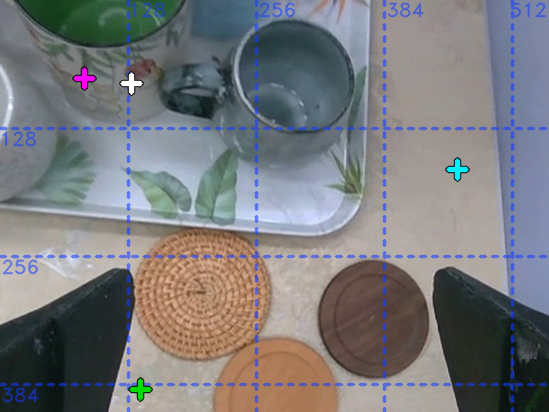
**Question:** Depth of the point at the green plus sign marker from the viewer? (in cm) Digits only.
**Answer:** 35.5

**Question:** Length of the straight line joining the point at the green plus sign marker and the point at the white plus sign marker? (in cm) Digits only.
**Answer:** 20.9

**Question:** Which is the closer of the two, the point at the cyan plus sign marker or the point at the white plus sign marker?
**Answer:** point at the white plus sign marker

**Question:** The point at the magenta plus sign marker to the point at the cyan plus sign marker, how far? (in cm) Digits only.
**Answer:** 30.5

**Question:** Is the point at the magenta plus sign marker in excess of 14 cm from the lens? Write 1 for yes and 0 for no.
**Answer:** 1

